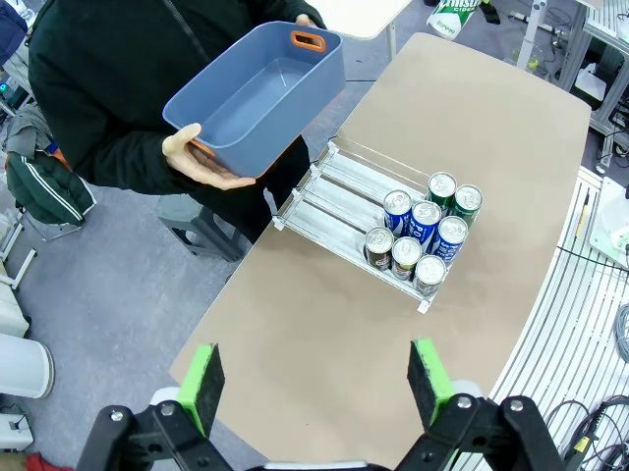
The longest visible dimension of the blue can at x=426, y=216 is 2.9 inches.
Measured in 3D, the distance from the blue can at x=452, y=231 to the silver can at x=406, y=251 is 3.4 inches.
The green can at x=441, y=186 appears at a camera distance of 23.8 inches.
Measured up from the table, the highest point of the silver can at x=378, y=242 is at 4.8 inches.
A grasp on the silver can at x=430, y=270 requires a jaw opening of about 1.9 inches.
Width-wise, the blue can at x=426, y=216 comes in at 1.9 inches.
